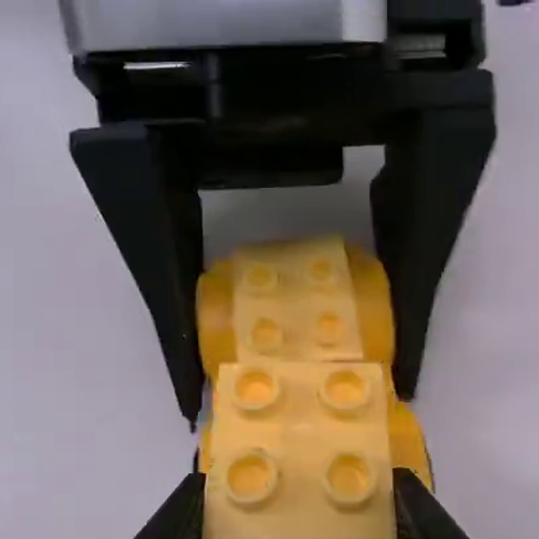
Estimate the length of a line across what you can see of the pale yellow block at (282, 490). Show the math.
Actual size ≈ 3.1 cm
Edges: (206, 490), (391, 490)
Apparent size = 391 - 206 = 185 px
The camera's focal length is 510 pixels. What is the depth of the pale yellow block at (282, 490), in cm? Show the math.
Depth = focal length * actual size / apparent size = 510 * 3.1 / 185 = 8.5 cm
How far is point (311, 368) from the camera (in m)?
0.099
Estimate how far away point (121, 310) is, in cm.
18.1
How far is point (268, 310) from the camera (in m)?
0.127
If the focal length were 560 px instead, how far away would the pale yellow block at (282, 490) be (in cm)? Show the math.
Depth = focal length * actual size / apparent size = 560 * 3.1 / 185 = 9.4 cm
